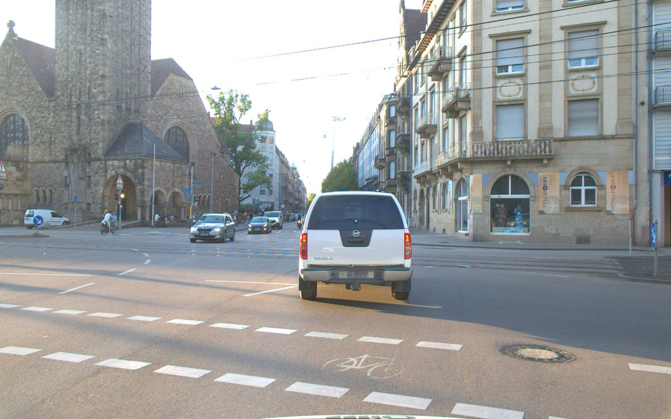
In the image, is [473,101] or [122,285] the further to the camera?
[473,101]

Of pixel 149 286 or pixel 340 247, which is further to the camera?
pixel 149 286

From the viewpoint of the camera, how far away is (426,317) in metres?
8.18

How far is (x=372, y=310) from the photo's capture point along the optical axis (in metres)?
8.65

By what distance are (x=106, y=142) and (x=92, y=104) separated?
4.18 metres

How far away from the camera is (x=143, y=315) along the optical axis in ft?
27.3

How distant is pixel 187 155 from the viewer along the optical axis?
75.0 metres

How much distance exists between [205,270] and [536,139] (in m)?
22.8

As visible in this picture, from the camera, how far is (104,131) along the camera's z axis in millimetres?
58645

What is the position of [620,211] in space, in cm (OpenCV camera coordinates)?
(1499, 27, 3030)

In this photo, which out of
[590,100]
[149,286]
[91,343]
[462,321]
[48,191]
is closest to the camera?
[91,343]

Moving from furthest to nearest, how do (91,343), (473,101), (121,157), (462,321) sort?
(121,157) → (473,101) → (462,321) → (91,343)

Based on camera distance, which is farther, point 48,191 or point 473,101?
point 48,191

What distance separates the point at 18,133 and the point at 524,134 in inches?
2270

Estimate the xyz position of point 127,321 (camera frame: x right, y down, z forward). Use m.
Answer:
(-3.07, 1.57, 8.10)

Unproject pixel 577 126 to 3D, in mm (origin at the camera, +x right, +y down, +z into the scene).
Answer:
(13144, -4221, 31421)

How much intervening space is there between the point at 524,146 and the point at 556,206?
12.1 feet

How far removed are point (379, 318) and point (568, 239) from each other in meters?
26.2

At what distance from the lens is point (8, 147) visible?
6537cm

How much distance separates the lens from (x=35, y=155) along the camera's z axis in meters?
62.3

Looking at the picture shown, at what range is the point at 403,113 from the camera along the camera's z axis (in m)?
57.2

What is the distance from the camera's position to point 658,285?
12034 millimetres

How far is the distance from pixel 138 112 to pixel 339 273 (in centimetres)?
6035
